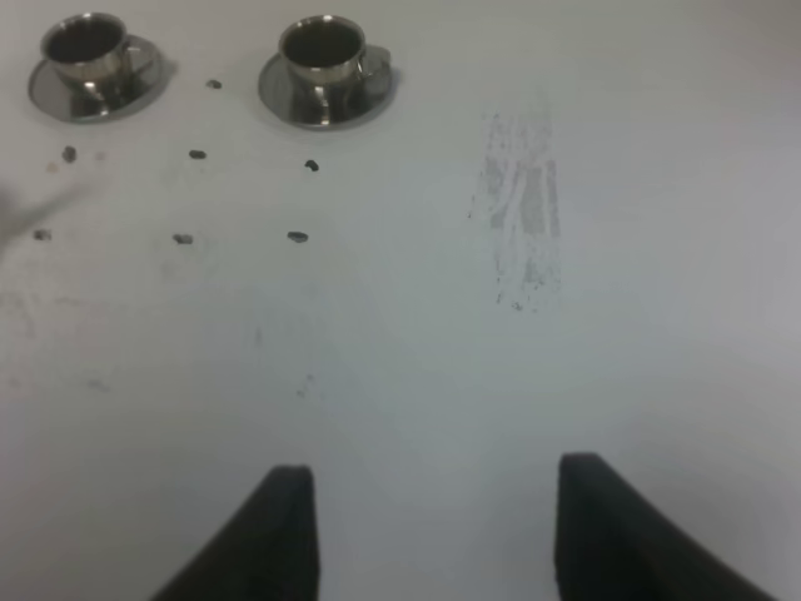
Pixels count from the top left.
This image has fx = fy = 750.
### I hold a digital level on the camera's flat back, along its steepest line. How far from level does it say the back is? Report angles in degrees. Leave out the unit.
36

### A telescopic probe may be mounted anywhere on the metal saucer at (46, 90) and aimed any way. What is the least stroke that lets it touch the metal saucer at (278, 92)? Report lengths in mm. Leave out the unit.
70

